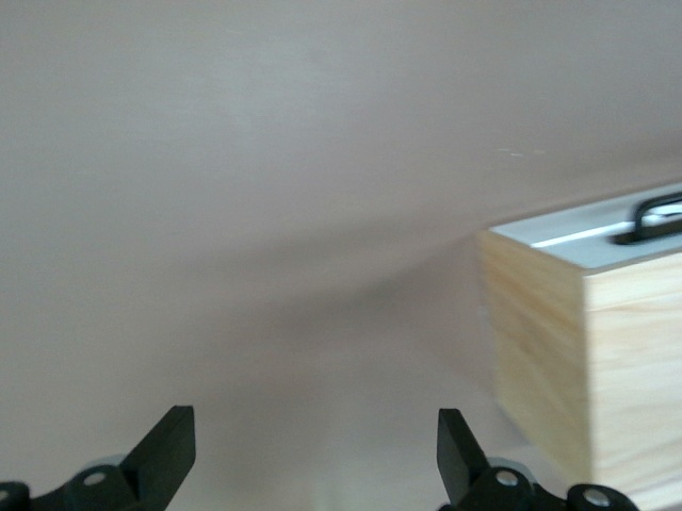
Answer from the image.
Question: How far to the side of the end effector does the handle seen at (643, 233) lie? Report lengths in mm. Number only. Use signs: + is right.
Answer: 294

Question: how far till the fingertips are even with the handle seen at (643, 233)
Report lengths in mm. Number only.
Answer: 233

